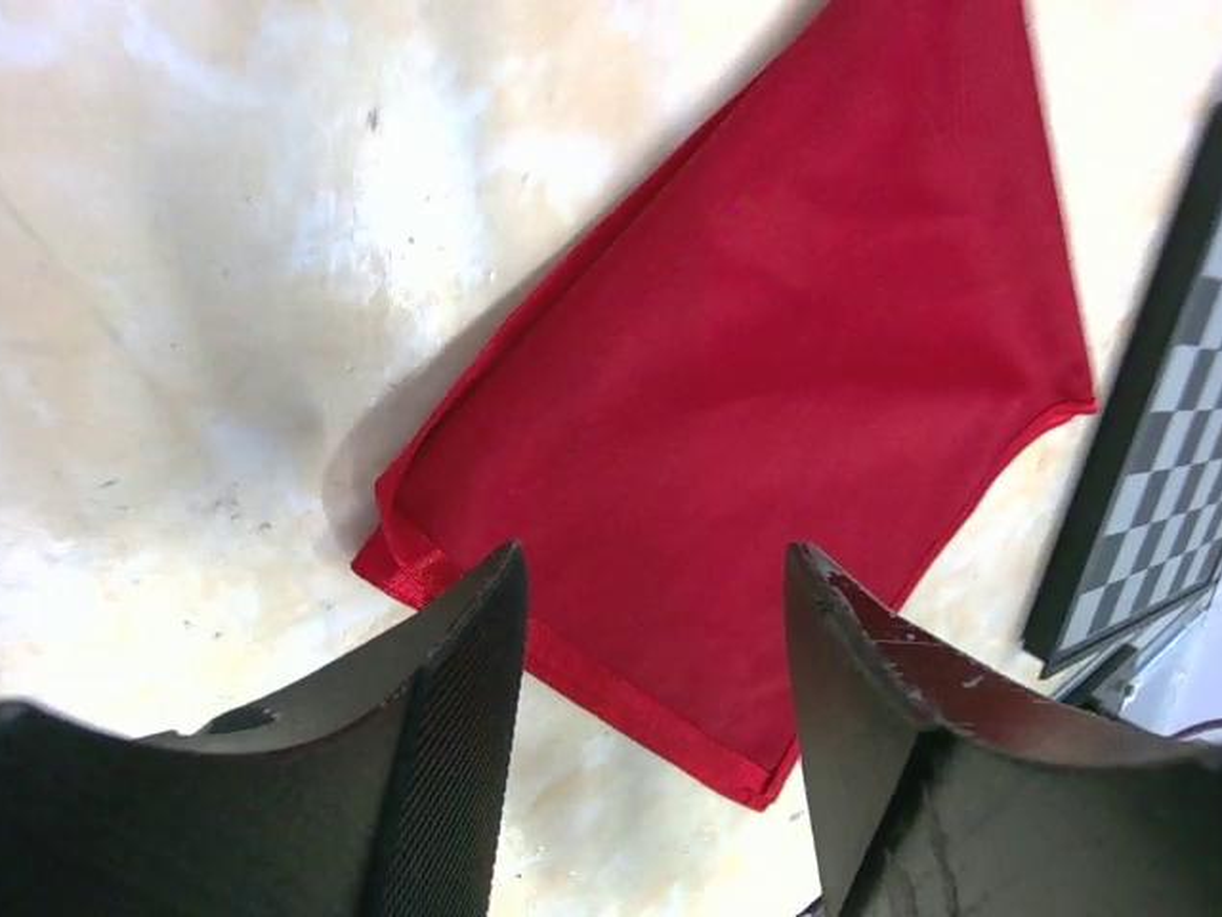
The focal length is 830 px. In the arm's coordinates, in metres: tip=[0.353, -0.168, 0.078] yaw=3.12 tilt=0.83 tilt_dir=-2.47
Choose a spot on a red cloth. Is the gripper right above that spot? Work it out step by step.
Red cloth: at (787, 362)
Spot straight below the gripper: (494, 469)
Error right in the image ≈ 0.097 m
Error up in the image ≈ 0.010 m
Image right, in the arm's axes = (cos(yaw), sin(yaw)) = (cos(3.12), sin(3.12)) = (-1.000, 0.022)
Image up, in the arm's axes = (-sin(yaw), cos(yaw)) = (-0.022, -1.000)
Move = error right × image right + error up × image up = 0.097 × (-1.000, 0.022) + 0.010 × (-0.022, -1.000) = (-0.097, -0.008) m
Target = tip + move = (0.353, -0.168) + (-0.097, -0.008) = (0.256, -0.176) m
Length of the move = √((-0.097)² + (-0.008)²) = 0.097 m
Lined up (within 0.02 m)? 0.097 ≥ 0.02, so no
